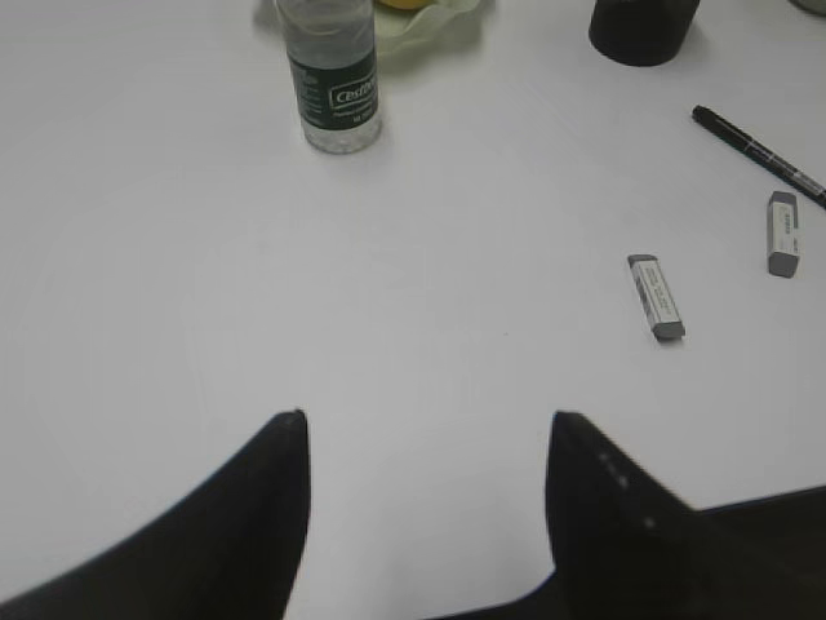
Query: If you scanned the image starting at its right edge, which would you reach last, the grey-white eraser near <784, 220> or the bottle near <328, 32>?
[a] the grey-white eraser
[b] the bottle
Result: [b]
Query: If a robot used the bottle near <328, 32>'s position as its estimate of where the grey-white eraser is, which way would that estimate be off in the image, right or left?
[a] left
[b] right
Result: [a]
